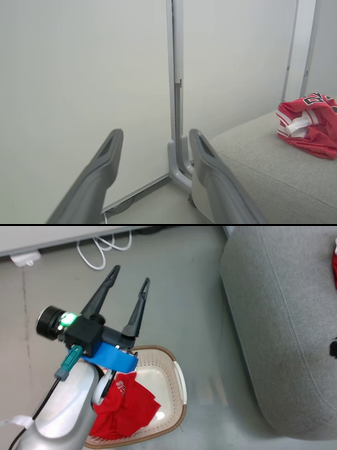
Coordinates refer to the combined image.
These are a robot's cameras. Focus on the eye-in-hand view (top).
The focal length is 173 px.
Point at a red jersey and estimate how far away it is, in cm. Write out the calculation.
Pixel: (319, 125)
Opposite edges: (306, 152), (330, 98)
Apparent span = √((330 - 306)² + (152 - 98)²) = 59 px
Physical span ≈ 14.2 cm
Distance from the camera = focal length × physical span / apparent span = 173 × 14.2 / 59 = 41.6 cm
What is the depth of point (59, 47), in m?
0.452
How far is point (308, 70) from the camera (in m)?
1.175
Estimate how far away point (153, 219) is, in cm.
68.1
